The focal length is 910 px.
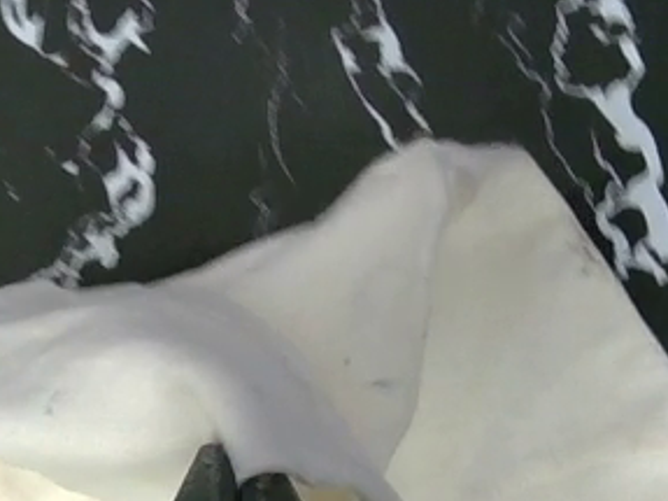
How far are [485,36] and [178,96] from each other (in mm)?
97

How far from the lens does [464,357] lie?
260 millimetres

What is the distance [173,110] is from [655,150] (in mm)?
146

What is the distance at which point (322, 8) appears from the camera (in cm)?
29.9

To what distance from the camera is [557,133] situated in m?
0.279

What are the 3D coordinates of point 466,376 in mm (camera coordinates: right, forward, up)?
(37, 259, -36)

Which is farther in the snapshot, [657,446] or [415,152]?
[415,152]

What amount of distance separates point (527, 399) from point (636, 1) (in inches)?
4.80

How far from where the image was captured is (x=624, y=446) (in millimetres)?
245

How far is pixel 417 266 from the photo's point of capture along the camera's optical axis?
0.244m

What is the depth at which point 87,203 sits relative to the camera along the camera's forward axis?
296 millimetres

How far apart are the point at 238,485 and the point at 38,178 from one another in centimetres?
20.3

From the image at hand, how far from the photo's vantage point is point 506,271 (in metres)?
0.264

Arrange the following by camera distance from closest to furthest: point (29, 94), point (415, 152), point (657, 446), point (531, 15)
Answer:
1. point (657, 446)
2. point (415, 152)
3. point (531, 15)
4. point (29, 94)

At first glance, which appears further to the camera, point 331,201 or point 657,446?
point 331,201

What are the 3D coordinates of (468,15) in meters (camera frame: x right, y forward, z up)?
(0.040, 0.291, 0.071)

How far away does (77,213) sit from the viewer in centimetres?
29.6
